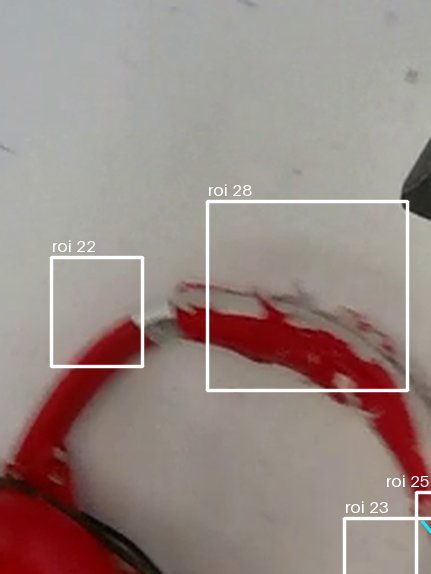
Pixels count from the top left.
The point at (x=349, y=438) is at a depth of 308 millimetres.
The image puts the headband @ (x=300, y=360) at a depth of 288 millimetres.
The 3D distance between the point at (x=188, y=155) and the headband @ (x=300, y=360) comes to 91 millimetres.
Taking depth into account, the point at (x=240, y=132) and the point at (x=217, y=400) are 97 millimetres apart.
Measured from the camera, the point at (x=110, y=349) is 312 millimetres away.
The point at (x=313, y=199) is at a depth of 318 millimetres.
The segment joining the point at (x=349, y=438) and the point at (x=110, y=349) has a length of 90 millimetres.
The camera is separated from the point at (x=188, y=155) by 331 millimetres.
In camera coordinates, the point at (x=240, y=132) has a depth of 327 millimetres.
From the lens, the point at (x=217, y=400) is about 321 millimetres away.
